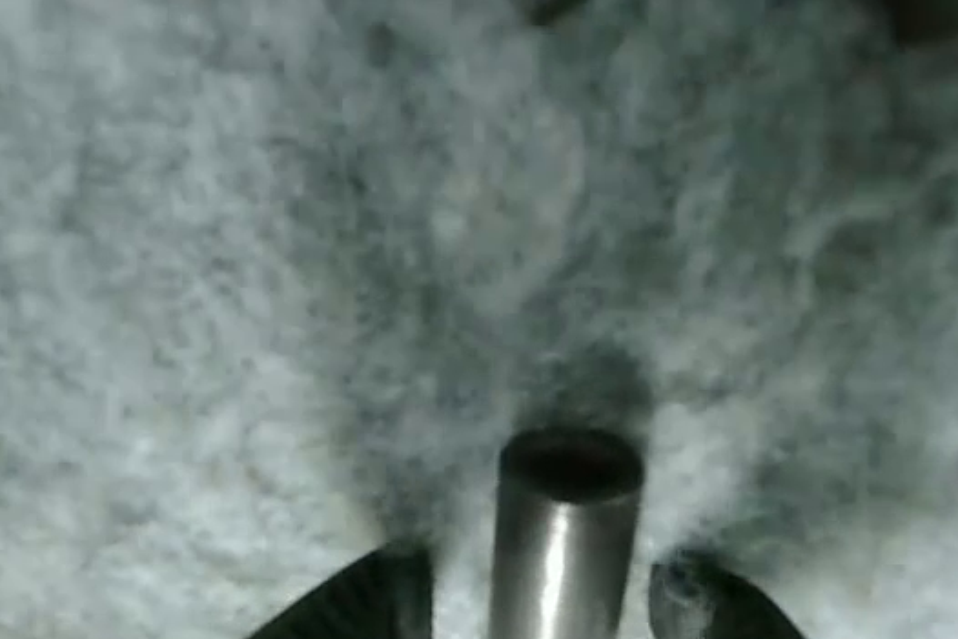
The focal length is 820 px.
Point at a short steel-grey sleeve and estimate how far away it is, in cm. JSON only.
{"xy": [565, 541], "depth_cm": 10.7}
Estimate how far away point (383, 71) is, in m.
0.091
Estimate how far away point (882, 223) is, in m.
0.093
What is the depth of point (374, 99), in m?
0.092
